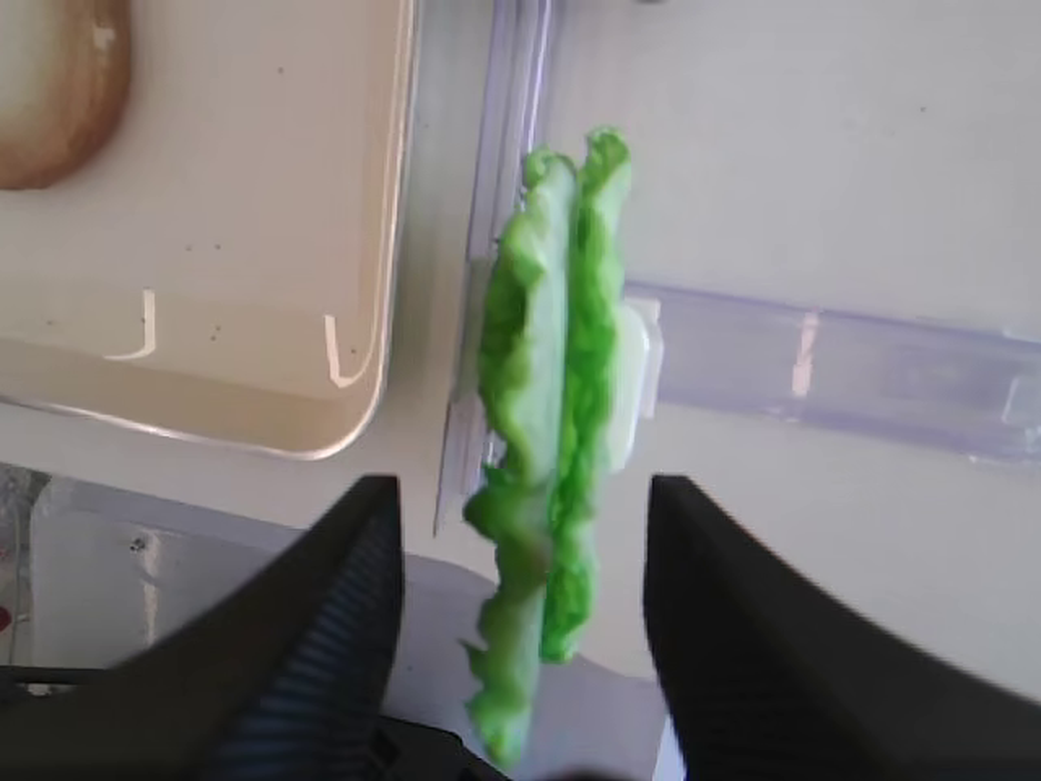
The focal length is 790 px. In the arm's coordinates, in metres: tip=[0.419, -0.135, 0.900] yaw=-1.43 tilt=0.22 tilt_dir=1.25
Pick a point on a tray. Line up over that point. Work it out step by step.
Tray: pixel (197, 285)
Spot straight below the gripper: (522, 528)
Gap right in the image ≈ -0.128 m
Gap up in the image ≈ 0.011 m
Image right, in the arm's axes = (cos(yaw), sin(yaw)) = (cos(-1.43), sin(-1.43)) = (0.140, -0.990)
Image up, in the arm's axes = (-sin(yaw), cos(yaw)) = (0.990, 0.140)
Move = gap right × image right + gap up × image up = -0.128 × (0.140, -0.990) + 0.011 × (0.990, 0.140) = (-0.007, 0.128) m
Goal = tip + move = (0.419, -0.135) + (-0.007, 0.128) = (0.412, -0.007) m
Distance to move = √((-0.007)² + 0.128²) = 0.128 m
Lined up before moving (within 0.02 m)? 0.128 ≥ 0.02, so no
